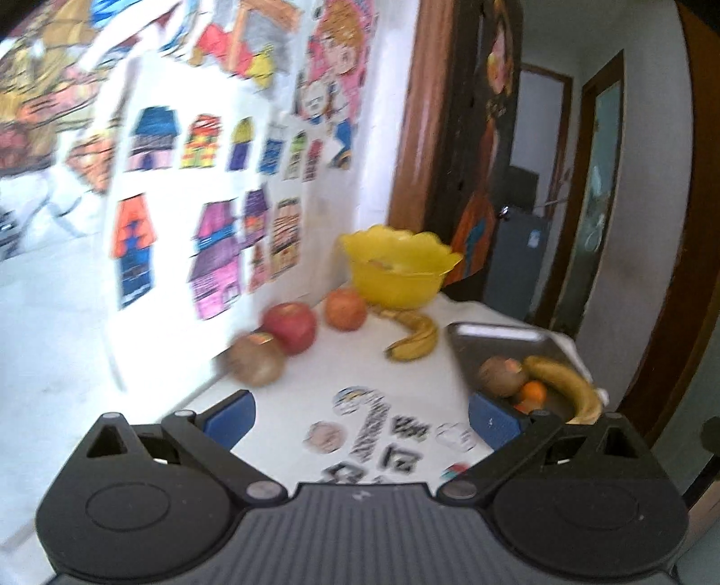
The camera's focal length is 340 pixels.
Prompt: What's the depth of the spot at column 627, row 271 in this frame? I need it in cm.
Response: Approximately 113.2cm.

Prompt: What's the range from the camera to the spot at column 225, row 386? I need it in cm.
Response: Roughly 32.4cm from the viewpoint.

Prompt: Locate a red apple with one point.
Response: column 290, row 326

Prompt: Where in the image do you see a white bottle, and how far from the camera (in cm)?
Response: I don't see the white bottle anywhere in the frame.

